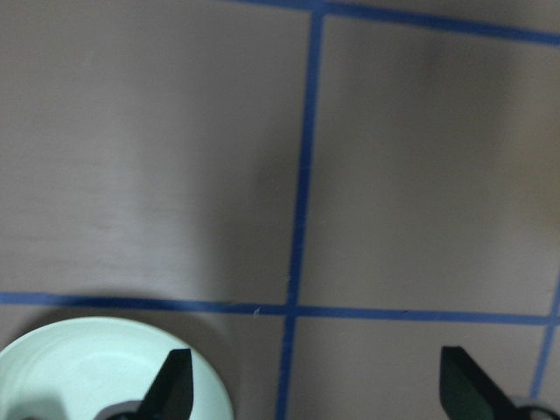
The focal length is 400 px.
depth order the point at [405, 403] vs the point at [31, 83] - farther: the point at [405, 403]
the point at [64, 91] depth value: 11.3 inches
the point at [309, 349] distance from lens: 13.9 inches
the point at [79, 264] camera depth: 12.4 inches
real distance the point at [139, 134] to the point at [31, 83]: 3.1 inches
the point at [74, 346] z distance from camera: 12.8 inches
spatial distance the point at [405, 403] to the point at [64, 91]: 15.2 inches
